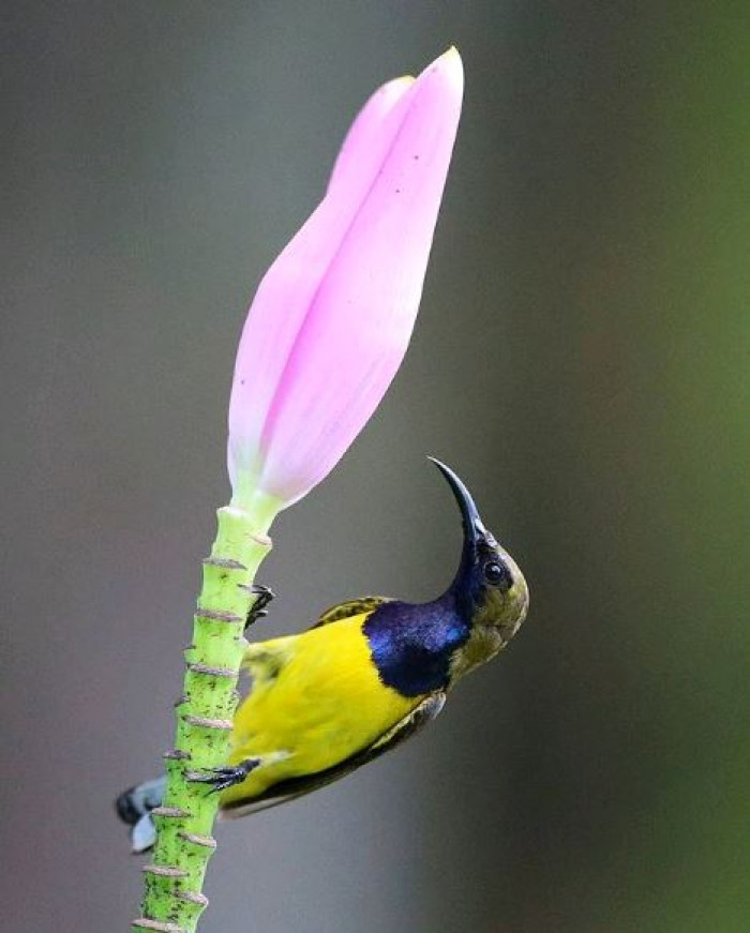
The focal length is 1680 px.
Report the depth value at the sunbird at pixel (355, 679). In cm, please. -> The depth is 31.5 centimeters.
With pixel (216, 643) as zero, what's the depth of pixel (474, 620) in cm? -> Approximately 10.2 centimeters.
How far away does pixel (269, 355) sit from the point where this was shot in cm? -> 19.8 centimeters from the camera.
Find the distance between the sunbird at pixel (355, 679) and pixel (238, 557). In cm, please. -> Estimated: 12.1 centimeters.
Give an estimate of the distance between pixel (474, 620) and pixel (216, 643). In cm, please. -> 10.8 centimeters or so.
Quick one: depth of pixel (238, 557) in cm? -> About 19.9 centimeters.
